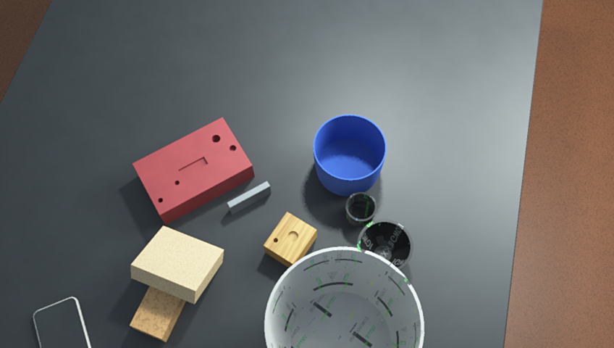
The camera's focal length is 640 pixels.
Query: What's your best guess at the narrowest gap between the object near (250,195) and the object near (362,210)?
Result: 13 centimeters
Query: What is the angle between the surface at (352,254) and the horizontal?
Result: 89°
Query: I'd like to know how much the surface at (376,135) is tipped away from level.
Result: 88°
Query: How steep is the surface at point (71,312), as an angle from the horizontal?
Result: 0°
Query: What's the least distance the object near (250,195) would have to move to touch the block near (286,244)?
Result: 5 centimeters
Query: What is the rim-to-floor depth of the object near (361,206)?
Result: 4 centimeters
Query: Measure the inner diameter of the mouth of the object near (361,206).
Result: 4 centimeters
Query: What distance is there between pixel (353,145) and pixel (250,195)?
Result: 20 centimeters
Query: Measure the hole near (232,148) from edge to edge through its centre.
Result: 1 centimeter
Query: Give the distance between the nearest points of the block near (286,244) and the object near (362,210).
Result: 6 centimeters
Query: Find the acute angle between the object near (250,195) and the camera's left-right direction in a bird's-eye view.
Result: 31°
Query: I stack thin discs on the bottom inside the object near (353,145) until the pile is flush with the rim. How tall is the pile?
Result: 7 centimeters
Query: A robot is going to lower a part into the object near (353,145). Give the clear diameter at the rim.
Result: 11 centimeters
